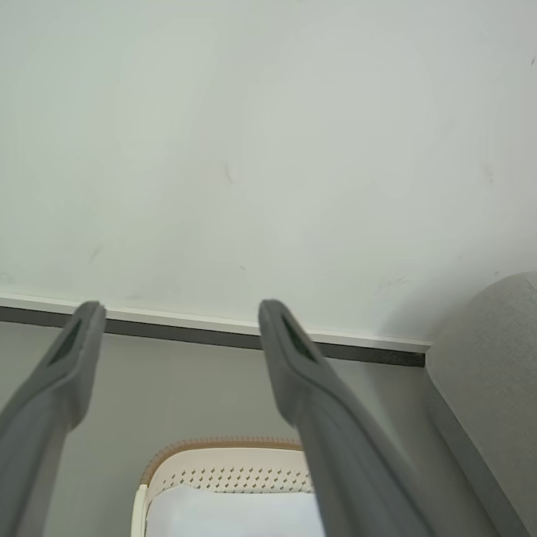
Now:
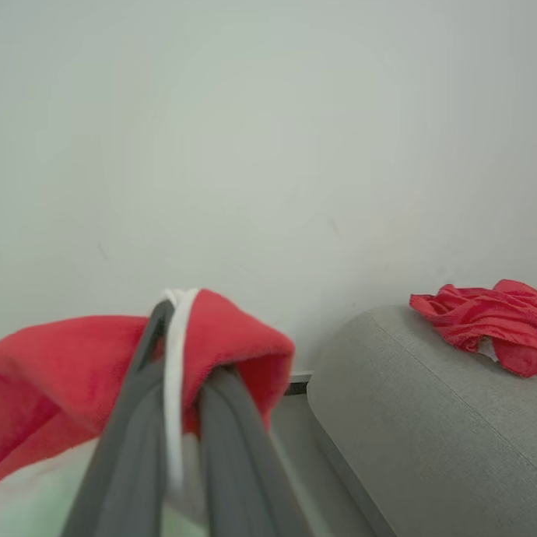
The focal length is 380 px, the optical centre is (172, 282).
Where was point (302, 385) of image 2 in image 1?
[419, 356]
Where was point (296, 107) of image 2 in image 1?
[470, 24]
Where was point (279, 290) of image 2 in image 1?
[410, 242]
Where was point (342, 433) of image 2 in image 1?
[464, 403]
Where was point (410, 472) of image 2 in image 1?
out of view
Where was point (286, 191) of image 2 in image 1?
[440, 125]
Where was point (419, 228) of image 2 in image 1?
out of view
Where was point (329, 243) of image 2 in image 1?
[481, 193]
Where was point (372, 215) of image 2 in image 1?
out of view
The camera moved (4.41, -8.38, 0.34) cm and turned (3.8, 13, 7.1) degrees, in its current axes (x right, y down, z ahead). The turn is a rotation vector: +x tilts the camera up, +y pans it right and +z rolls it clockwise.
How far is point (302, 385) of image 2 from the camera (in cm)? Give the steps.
Match in image 1: (419, 356)
Lens distortion: small
Without the rotation = (419, 356) rotated by (-3.8, -13, -7.1) degrees = (320, 350)
Parallax in y = 350 - 385 = -35 px
Pixels from centre = 350 - 282 = 68 px
Depth = (focal length * move down - pixels from centre * move ahead) / parallax = (380 * (-8.38) - 68 * 0.34) / (-35) = (-3184.4 - 23.12) / (-35) = -3207.52 / (-35) = 91.6 cm
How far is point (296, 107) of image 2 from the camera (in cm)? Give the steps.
Match in image 1: (470, 24)
Lens distortion: too large to triangulate
Depth by eye: about 59.0 cm
